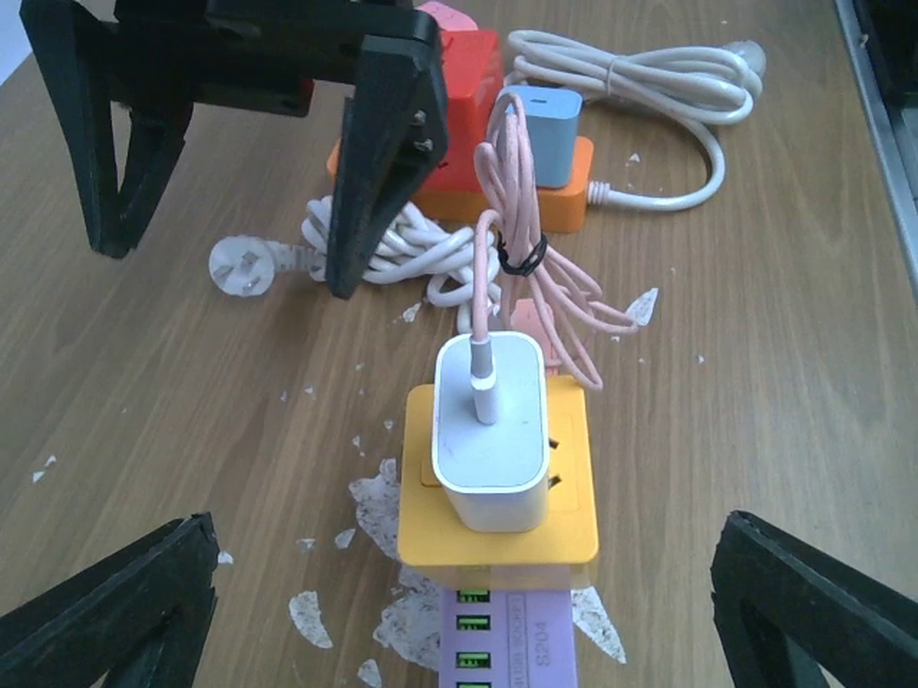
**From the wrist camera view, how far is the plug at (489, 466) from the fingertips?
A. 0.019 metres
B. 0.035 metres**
B

